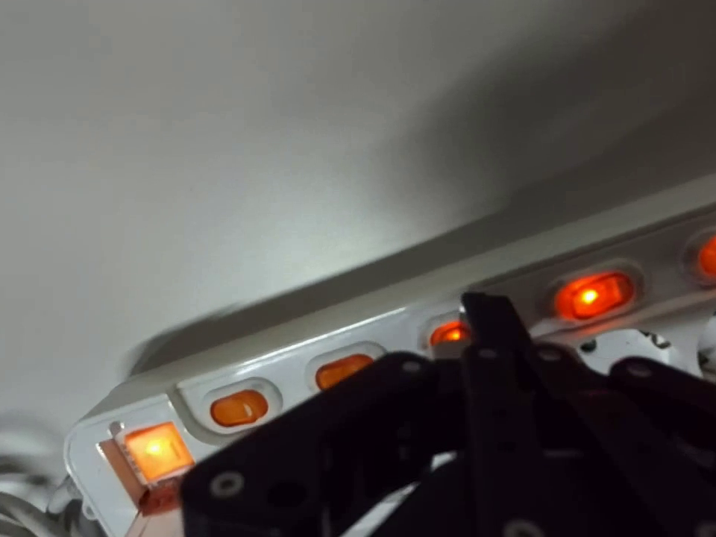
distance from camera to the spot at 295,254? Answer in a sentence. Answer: It's 21.5 centimeters away.
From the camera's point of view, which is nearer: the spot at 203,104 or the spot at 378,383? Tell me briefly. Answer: Going with the spot at 378,383.
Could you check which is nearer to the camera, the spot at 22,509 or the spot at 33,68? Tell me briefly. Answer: Looks like the spot at 33,68.
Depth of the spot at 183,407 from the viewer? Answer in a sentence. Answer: That's 19.9 centimeters.
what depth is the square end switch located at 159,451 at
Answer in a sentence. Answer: Its depth is about 20.7 centimeters.
